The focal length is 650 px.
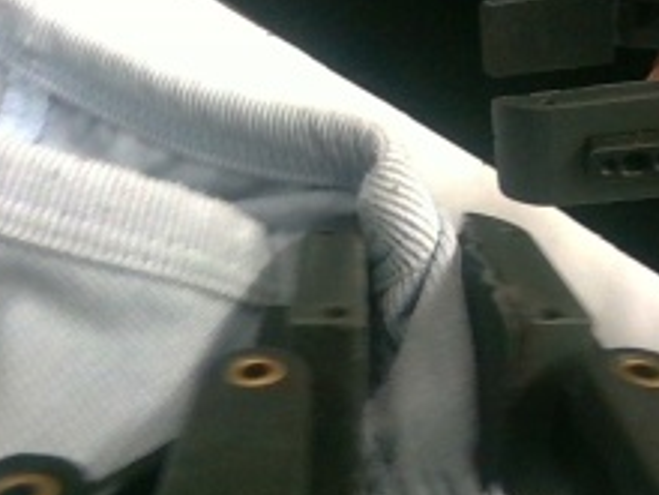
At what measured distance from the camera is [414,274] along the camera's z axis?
8.9 cm

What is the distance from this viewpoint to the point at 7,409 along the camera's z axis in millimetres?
113

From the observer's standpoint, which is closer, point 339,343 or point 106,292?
point 339,343

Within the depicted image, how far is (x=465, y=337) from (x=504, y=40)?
0.507ft

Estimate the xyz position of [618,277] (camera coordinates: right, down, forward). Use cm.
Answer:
(13.1, 1.4, 29.0)

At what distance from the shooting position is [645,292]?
291mm

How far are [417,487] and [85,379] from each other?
61mm

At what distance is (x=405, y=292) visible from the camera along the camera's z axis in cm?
8.9

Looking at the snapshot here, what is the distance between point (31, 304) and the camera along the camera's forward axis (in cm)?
11.6

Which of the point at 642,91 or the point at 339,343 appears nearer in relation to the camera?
the point at 339,343

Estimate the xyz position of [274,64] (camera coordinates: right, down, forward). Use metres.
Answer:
(-0.026, -0.088, 0.313)

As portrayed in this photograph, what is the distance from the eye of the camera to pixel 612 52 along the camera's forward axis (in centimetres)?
20.1

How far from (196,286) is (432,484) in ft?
0.173

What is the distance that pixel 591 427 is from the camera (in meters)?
0.063

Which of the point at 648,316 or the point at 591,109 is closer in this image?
the point at 591,109

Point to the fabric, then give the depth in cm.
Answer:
(396, 211), 9.2 cm

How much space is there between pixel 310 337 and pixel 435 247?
0.026m

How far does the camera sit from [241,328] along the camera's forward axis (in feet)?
0.368
